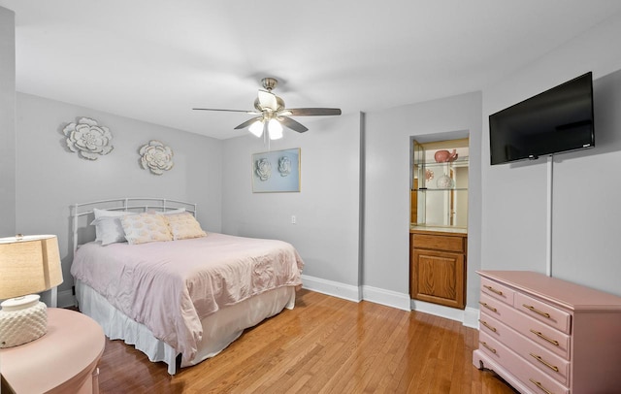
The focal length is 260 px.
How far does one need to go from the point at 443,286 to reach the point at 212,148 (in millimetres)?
4185

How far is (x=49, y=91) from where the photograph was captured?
270 centimetres

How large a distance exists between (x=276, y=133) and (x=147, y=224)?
6.53 feet

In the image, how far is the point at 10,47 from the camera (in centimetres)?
150

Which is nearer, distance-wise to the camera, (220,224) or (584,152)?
(584,152)

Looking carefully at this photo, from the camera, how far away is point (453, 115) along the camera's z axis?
2.81 meters

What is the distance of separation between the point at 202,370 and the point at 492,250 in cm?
274

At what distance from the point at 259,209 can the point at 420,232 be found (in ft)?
8.28

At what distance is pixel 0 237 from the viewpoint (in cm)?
142

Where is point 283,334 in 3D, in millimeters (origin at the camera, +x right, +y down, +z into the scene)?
(-259, 1334, 2482)

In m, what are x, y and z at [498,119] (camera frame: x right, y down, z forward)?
(1.64, -0.67, 2.23)

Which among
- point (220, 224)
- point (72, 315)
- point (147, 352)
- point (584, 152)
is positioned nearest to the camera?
point (72, 315)

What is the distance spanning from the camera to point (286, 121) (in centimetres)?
253

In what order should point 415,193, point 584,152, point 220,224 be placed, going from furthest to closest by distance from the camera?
point 220,224 > point 415,193 > point 584,152

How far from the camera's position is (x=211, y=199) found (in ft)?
15.3

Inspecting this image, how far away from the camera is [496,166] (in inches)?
95.1

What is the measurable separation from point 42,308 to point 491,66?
11.1ft

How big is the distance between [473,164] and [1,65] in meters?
3.70

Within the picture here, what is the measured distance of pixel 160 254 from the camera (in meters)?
2.35

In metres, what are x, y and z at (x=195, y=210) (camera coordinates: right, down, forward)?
(-1.96, 0.22, 4.36)

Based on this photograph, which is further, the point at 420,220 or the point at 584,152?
the point at 420,220

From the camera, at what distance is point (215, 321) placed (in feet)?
7.13

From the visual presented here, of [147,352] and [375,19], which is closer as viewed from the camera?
[375,19]
